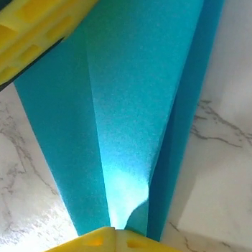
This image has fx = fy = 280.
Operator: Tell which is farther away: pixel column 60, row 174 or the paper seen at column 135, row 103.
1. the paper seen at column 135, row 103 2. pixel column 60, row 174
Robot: 2.
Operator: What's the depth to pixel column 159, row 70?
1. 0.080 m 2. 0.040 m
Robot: 1.
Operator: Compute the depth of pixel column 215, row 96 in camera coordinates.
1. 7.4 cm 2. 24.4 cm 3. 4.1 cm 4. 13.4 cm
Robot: 1.
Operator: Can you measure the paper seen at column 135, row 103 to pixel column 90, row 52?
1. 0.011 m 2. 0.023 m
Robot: 2.
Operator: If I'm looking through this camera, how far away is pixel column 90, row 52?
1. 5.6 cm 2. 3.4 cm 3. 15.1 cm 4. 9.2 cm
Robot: 4.
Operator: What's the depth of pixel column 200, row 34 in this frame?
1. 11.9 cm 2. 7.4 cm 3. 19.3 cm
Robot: 2.
